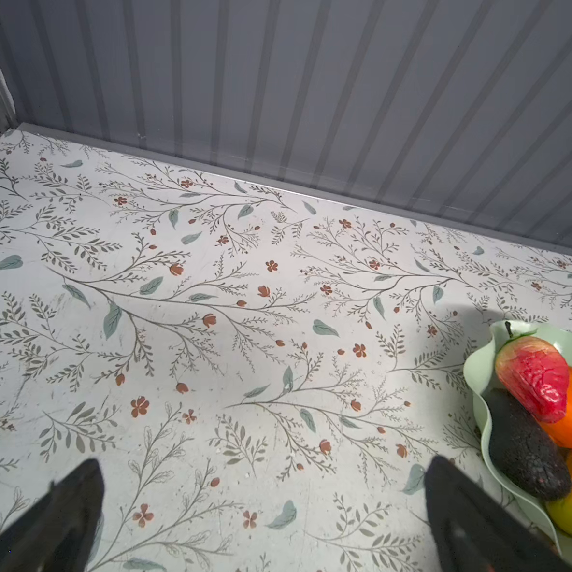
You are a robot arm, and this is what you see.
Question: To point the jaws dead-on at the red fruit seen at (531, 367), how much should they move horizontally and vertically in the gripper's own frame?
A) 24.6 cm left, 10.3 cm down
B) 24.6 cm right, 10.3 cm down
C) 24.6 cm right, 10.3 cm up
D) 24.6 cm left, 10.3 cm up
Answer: B

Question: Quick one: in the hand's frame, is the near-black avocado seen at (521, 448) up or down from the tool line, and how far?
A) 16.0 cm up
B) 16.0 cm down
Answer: B

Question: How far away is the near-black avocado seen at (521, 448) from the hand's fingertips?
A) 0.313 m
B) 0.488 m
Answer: A

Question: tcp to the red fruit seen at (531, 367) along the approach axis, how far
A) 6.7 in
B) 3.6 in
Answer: A

